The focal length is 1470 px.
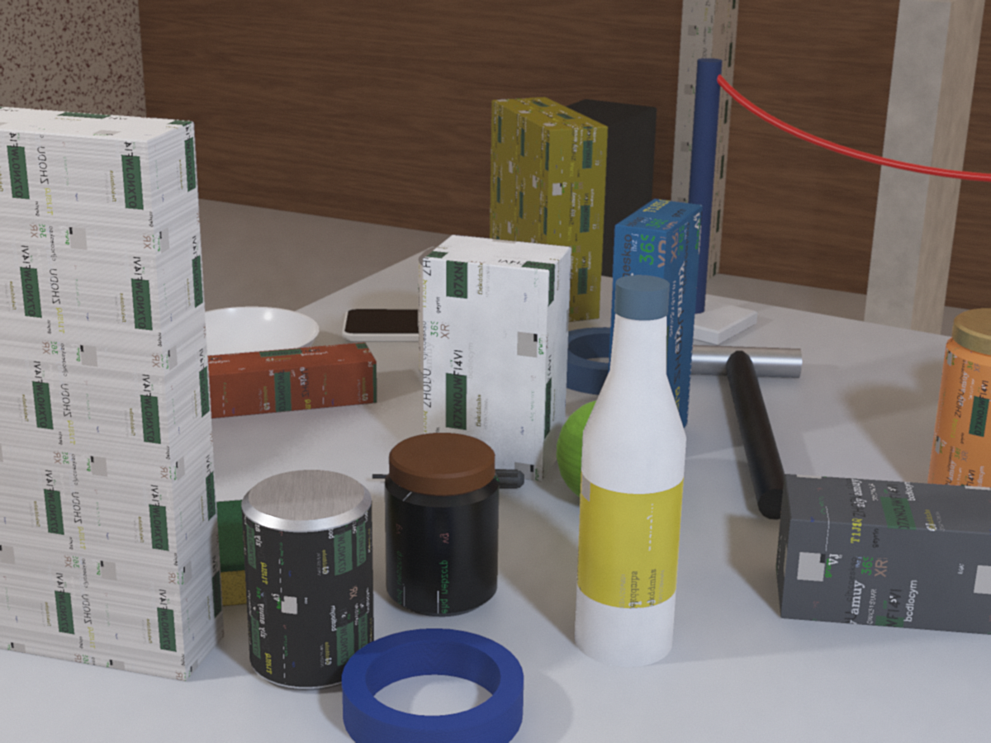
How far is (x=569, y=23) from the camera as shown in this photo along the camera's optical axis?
4.079 m

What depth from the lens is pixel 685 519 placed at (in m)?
1.059

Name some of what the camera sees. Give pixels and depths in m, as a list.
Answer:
- hammer (753,409): 1.187 m

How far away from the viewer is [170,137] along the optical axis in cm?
76.3

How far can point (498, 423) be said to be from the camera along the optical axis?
1.106 m

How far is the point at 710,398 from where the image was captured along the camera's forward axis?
1.275 metres

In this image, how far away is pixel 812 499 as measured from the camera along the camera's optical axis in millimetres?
932

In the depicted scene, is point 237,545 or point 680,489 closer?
point 680,489

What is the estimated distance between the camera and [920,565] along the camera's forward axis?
90.6 centimetres

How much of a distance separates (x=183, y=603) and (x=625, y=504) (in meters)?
0.259

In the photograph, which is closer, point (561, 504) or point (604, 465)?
point (604, 465)

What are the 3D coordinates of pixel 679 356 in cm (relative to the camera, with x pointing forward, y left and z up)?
(116.2, -14.5, 1.2)

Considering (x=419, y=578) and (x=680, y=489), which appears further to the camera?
(x=419, y=578)

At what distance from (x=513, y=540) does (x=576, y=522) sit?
0.176 ft

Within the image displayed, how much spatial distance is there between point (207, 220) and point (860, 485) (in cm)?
383.4

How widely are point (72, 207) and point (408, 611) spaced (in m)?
0.335

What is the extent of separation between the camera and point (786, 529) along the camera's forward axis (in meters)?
0.928

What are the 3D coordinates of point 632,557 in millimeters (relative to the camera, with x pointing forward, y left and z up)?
(850, -79, -108)
